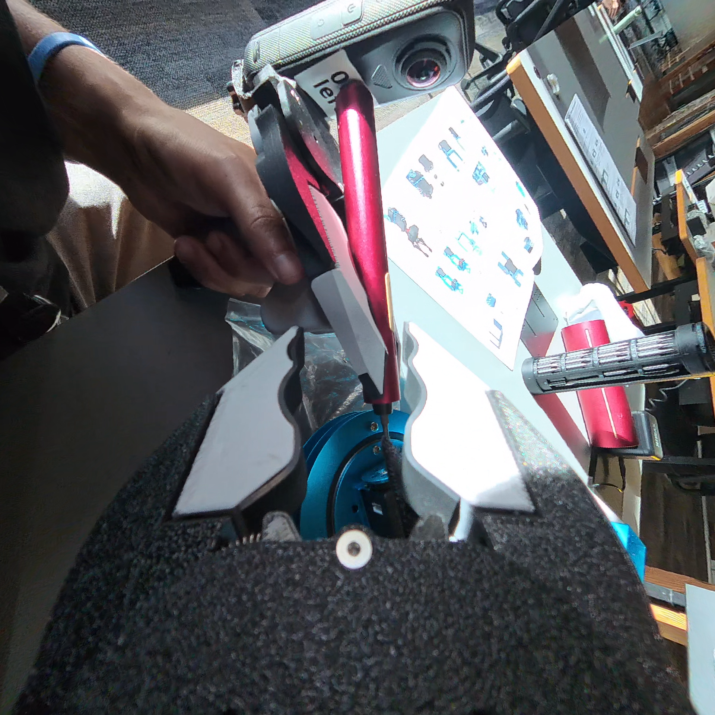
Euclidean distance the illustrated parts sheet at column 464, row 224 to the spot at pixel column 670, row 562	3469 mm.
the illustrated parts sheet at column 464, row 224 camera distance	431 mm.
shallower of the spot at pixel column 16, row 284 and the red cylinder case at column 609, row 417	The spot at pixel column 16, row 284.
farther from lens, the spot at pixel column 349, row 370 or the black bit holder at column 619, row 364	The black bit holder at column 619, row 364.
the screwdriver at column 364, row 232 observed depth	149 mm.
